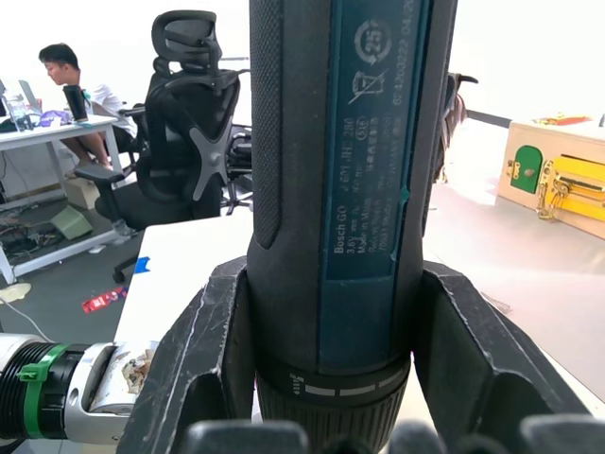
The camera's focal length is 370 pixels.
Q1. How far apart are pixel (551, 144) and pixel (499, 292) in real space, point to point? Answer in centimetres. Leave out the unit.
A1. 28.7

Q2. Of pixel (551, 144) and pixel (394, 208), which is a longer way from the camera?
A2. pixel (551, 144)

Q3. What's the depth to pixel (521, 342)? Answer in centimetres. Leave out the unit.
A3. 6.0

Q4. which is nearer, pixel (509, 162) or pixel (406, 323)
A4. pixel (406, 323)

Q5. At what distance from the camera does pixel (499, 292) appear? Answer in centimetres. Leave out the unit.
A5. 40.9

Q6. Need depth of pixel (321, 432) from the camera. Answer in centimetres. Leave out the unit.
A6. 8.1

